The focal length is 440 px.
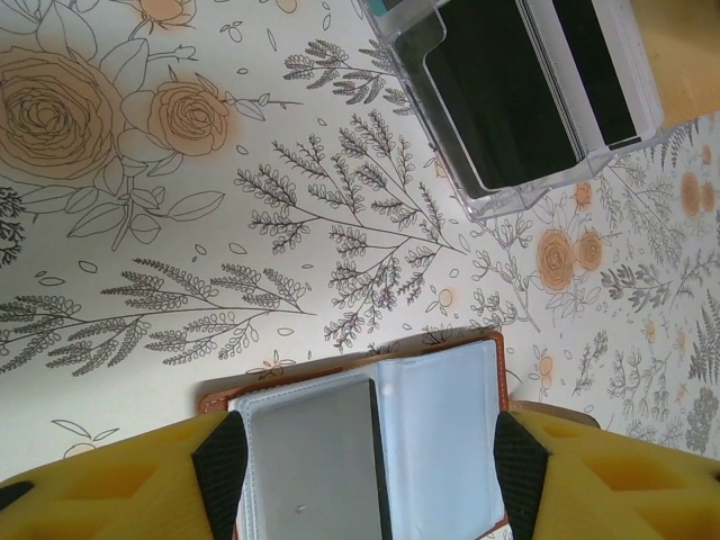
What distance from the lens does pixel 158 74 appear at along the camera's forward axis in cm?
14.8

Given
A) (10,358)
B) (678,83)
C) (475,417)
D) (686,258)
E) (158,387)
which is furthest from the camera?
(686,258)

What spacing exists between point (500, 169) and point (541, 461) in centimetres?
16.0

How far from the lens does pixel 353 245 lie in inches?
7.50

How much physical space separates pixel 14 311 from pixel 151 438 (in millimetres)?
82

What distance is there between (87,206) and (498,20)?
0.546ft

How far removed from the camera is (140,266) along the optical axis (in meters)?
0.14

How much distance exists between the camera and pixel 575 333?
0.932ft

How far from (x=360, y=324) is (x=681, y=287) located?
33.2cm

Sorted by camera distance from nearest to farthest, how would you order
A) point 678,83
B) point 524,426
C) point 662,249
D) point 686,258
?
1. point 524,426
2. point 678,83
3. point 662,249
4. point 686,258

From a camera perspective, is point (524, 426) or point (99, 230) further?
point (99, 230)

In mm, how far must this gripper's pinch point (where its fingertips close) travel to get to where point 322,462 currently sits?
84

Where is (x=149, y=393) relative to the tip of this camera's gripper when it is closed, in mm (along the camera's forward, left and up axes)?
(51, 73, -6)

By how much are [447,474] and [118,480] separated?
16.8cm

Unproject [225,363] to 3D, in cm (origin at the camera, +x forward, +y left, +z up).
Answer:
(15.9, 5.0, -3.4)

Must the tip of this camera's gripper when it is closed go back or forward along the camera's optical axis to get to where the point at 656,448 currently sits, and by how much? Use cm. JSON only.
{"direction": "back", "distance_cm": 2.4}

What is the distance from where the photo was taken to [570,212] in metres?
0.28

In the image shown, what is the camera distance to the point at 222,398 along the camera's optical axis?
15.3 centimetres

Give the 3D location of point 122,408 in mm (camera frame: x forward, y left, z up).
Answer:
(140, 78, -45)

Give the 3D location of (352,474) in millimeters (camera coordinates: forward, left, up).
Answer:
(174, 4, -81)

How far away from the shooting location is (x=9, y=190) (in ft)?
0.41

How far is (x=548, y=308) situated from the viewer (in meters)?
0.27

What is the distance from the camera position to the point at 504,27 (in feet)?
0.57

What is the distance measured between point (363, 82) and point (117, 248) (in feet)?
0.40

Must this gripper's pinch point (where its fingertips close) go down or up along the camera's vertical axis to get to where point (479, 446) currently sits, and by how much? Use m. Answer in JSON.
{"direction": "down", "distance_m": 0.055}

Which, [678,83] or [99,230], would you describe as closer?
[99,230]

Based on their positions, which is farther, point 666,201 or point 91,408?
point 666,201
